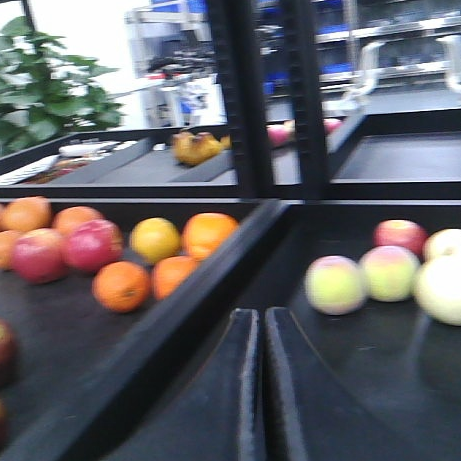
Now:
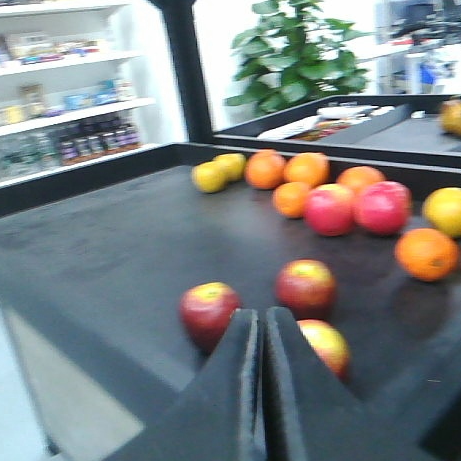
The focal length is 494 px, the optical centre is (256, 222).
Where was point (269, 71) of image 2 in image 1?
[14, 109]
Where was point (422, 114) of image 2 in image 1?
[163, 146]
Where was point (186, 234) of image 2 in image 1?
out of view
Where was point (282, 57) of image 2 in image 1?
[25, 94]
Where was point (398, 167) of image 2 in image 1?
[116, 203]
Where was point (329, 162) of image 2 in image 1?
[50, 205]
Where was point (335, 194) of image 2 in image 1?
[41, 239]
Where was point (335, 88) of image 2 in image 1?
[92, 123]
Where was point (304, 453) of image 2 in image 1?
on the gripper
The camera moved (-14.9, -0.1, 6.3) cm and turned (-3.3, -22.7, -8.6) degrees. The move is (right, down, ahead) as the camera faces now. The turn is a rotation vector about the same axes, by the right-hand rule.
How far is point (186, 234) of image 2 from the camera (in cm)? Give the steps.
Same point in image 1: out of view, so can't triangulate
Estimated depth ≈ 100.0 cm
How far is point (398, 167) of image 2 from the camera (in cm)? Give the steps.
Same point in image 1: (116, 203)
Lens distortion: small
Without the rotation = (116, 203) rotated by (3.3, 22.7, 8.6) degrees = (321, 169)
Shift in x = 321 − 398 = -77 px
Pixels from centre = 321 − 256 = 65 px
Depth = (focal length × move right − pixels from centre × move ahead) / shift = (494 × (-14.9) − 65 × 6.3) / (-77) = (-7360.6 − 409.5) / (-77) = -7770.1 / (-77) = 100.9 cm
